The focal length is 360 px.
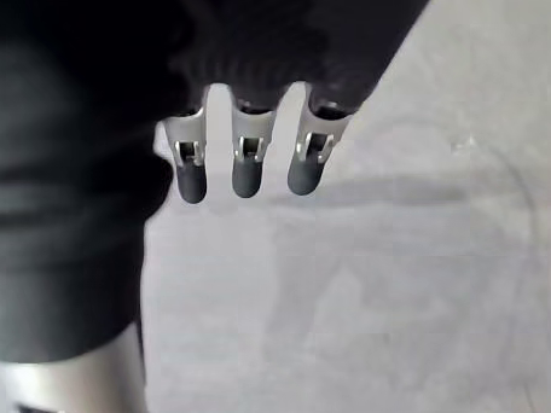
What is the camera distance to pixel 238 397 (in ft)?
0.674

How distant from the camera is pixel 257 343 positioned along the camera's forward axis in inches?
8.71

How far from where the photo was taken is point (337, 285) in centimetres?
26.5

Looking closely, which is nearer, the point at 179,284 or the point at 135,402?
the point at 135,402

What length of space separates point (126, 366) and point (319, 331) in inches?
7.52

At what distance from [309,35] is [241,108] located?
0.233ft

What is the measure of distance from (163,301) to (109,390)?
5.28 inches

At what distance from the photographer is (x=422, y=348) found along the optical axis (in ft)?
0.945

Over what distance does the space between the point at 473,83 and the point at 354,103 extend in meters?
0.365

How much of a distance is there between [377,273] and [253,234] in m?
0.107

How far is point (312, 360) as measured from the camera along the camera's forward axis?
0.237 m

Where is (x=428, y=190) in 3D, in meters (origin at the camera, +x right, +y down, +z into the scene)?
(0.130, -0.013, 0.340)

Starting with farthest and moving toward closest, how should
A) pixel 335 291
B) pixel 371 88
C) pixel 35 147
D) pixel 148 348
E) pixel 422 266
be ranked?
pixel 422 266
pixel 335 291
pixel 148 348
pixel 371 88
pixel 35 147

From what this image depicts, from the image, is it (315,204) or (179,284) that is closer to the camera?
(179,284)

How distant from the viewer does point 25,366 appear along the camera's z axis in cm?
5.7

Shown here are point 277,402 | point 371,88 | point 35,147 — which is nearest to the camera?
point 35,147

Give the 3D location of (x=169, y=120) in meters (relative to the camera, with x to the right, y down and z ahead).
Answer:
(-0.039, -0.032, 0.133)

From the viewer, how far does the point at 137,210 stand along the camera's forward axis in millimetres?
61

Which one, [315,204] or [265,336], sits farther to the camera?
[315,204]

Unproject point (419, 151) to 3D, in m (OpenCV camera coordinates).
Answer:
(0.124, -0.047, 0.348)

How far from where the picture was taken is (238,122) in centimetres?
16.4

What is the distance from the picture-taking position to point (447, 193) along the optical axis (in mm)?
351

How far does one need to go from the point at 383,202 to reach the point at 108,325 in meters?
0.273
